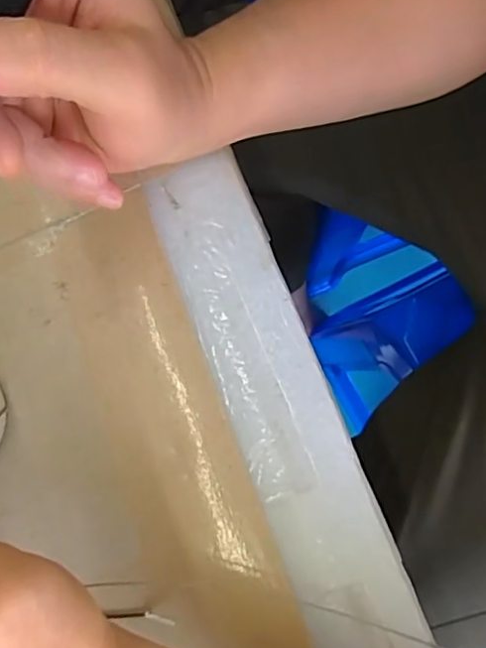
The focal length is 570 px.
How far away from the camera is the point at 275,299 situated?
28.2 centimetres

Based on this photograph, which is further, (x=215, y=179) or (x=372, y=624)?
(x=215, y=179)

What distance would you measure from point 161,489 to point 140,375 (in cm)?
5.5

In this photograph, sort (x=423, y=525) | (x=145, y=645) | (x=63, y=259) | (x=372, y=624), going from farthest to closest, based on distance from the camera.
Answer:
(x=423, y=525) > (x=63, y=259) > (x=372, y=624) > (x=145, y=645)

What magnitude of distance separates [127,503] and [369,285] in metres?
0.79

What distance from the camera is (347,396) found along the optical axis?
84.4 cm

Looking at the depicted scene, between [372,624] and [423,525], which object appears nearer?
[372,624]

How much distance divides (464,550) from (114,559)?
0.886ft

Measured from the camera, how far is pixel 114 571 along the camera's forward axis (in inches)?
10.42

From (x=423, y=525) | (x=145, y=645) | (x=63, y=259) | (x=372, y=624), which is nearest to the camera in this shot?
(x=145, y=645)

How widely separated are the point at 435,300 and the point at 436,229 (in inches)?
4.93

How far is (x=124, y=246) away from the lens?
283mm

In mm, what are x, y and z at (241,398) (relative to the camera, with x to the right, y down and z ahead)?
(-2, 36, 276)

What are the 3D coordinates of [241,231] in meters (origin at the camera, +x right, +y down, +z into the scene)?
(-0.002, -0.047, 0.287)

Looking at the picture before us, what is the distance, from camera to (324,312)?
1.08 metres

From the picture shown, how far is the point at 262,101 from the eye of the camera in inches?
10.54

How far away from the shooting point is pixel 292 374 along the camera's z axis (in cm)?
27.7

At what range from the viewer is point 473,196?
0.45 m

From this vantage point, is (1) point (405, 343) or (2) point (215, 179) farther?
(1) point (405, 343)

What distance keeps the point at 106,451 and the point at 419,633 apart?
16.3 centimetres

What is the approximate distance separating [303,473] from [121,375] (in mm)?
99

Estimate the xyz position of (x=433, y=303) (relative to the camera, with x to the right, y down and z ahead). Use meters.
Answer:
(0.182, -0.020, 0.571)

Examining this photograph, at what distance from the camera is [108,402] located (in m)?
0.28
